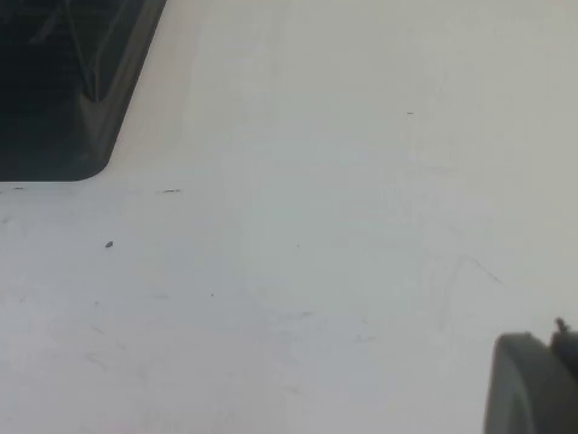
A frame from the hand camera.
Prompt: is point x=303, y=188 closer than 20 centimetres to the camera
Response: No.

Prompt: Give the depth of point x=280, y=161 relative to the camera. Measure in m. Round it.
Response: 0.38 metres.

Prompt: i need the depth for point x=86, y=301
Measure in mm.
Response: 307 millimetres.

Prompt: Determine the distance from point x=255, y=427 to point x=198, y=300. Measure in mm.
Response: 68 millimetres.

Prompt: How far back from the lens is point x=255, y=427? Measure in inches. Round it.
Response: 10 inches.

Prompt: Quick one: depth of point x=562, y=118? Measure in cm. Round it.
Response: 39 centimetres.

